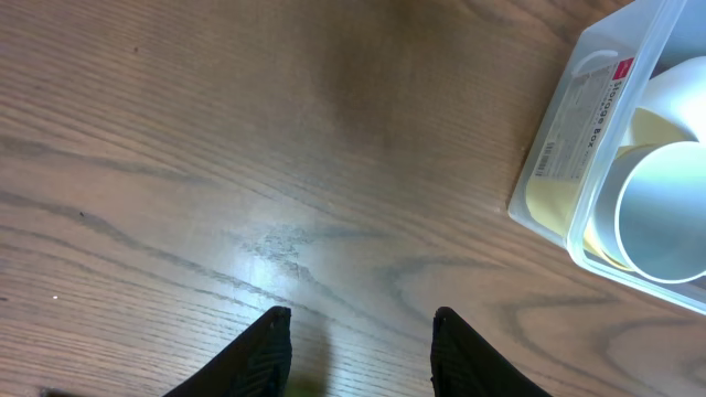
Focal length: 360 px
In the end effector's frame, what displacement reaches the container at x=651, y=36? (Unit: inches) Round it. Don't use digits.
Six inches right; three inches up; six inches forward.
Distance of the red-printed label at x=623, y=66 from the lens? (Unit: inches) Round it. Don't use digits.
Eight inches.
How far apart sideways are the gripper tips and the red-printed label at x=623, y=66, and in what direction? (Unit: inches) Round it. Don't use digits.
Six inches right.
